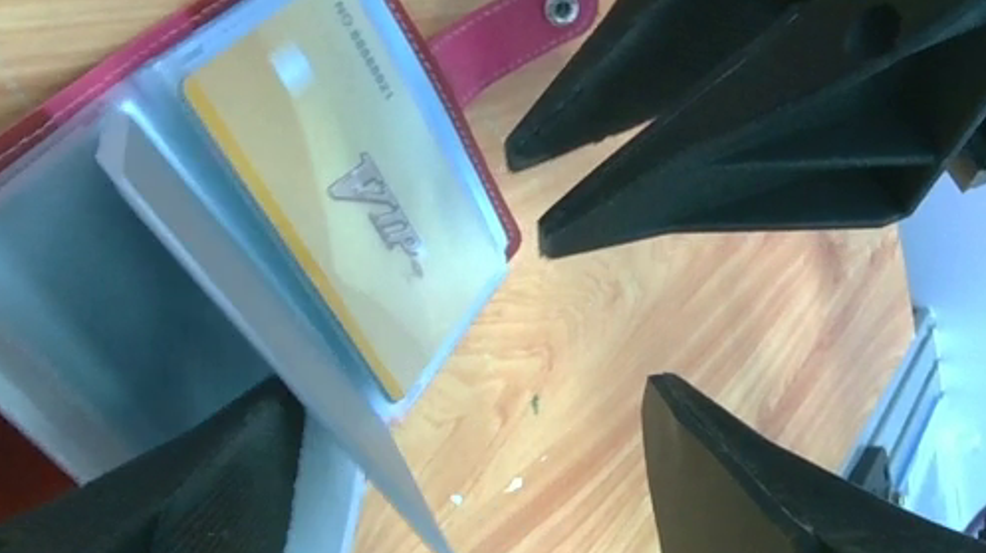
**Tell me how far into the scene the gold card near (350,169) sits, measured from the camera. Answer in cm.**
approximately 19.2 centimetres

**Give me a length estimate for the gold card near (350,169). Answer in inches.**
approximately 3.4 inches

